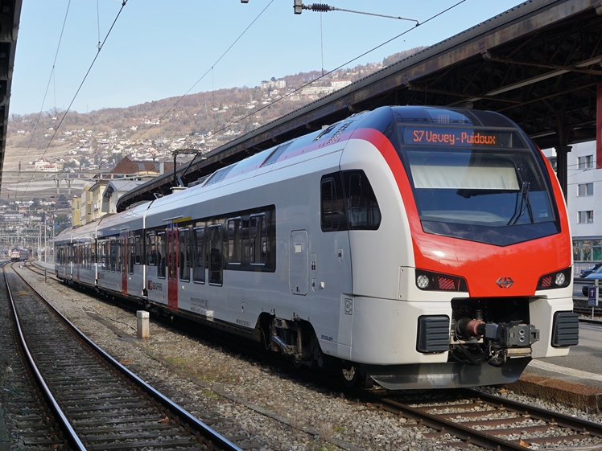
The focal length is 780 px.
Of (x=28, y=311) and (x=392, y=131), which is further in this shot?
(x=28, y=311)

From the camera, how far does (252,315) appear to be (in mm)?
12204

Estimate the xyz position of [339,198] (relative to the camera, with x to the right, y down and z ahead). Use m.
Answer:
(0.45, -0.31, 9.15)

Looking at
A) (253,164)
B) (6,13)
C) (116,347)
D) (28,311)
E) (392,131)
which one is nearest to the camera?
(392,131)

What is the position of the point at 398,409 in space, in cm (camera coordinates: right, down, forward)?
(110, 207, 869)

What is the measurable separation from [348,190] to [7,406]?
523cm

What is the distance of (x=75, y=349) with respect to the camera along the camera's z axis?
1585 cm

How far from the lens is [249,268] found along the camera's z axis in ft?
40.5

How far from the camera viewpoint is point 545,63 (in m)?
13.0

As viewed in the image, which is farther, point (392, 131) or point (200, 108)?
point (200, 108)

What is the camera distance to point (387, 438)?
7.60 meters

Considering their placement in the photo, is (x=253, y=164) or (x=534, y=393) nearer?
(x=534, y=393)

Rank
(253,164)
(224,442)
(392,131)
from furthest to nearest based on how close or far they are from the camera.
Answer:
(253,164), (392,131), (224,442)

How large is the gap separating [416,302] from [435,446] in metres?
1.49

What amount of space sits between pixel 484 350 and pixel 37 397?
6088mm

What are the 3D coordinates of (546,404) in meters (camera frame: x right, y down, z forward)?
(2.93, 2.14, 9.17)

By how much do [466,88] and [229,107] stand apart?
61.1 meters

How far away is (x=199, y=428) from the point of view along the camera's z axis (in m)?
8.04

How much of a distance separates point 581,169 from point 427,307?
45.9 meters

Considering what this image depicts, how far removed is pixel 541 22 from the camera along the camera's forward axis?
35.6 feet

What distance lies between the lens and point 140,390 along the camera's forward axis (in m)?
10.7

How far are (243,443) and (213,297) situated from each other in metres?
6.93

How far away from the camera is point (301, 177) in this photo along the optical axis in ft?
33.8
